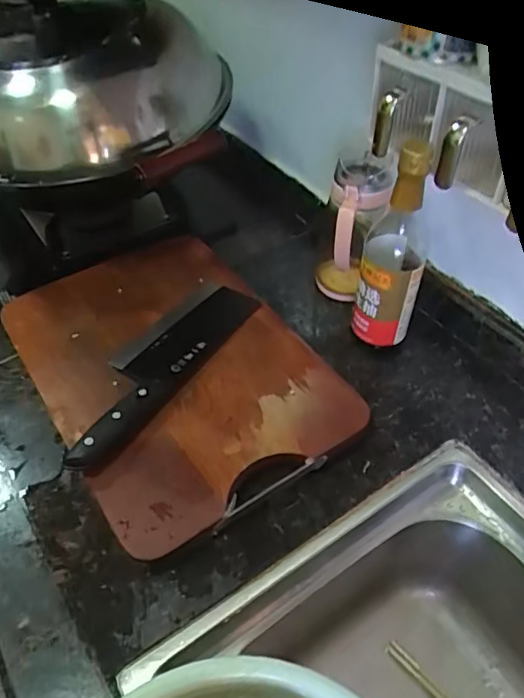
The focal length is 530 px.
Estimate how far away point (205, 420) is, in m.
0.58
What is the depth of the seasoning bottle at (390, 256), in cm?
57.1
